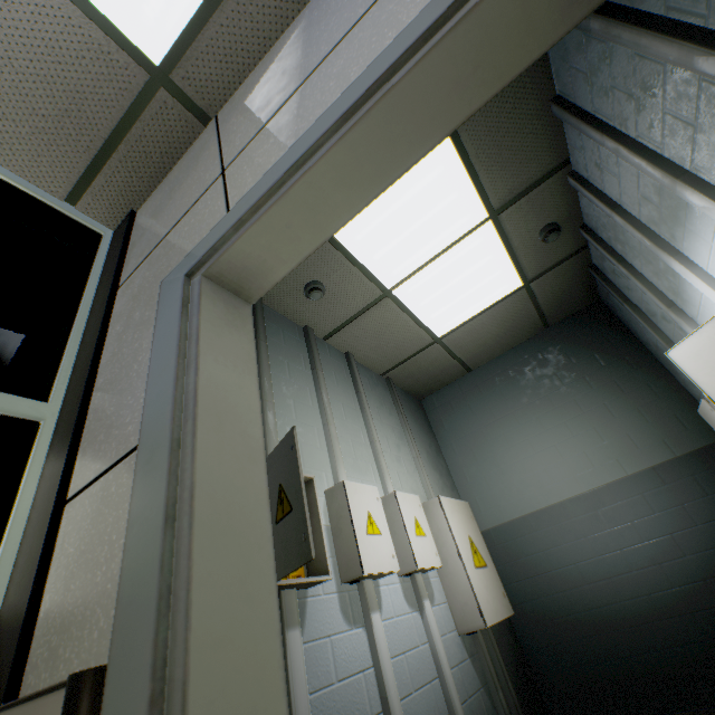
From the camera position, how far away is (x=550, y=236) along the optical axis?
9.58 ft

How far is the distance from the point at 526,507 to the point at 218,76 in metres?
4.18

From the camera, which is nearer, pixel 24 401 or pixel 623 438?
pixel 24 401

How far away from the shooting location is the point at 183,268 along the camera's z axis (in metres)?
1.17

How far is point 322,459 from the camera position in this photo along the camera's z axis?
2.37m

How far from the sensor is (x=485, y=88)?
902 millimetres

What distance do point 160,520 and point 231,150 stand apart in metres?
1.38

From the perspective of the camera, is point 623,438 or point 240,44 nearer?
point 240,44

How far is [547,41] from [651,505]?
3.65 m

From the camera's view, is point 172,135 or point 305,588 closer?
point 305,588

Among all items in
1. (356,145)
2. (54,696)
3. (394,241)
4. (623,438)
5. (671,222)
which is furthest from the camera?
(623,438)

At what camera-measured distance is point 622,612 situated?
2.94 meters

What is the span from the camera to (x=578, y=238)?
3135mm

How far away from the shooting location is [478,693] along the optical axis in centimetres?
236

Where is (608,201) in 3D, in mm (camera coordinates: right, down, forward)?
(1632, -1014, 2326)

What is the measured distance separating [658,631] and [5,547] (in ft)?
13.5

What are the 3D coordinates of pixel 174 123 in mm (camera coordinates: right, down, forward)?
(-925, -1185, 1811)

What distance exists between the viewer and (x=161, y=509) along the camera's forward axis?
2.34ft

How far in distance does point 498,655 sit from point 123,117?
4233mm

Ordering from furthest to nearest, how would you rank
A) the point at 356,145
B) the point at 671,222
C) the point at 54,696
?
the point at 671,222
the point at 356,145
the point at 54,696

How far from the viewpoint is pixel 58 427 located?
4.40ft

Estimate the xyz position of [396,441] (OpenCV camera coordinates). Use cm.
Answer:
(37, 81, 345)

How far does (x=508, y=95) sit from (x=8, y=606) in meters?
3.09
